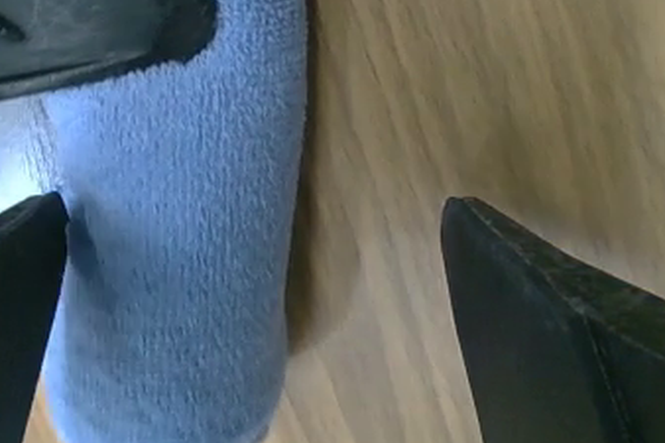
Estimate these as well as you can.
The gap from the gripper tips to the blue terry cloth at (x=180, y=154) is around 0.018 m.
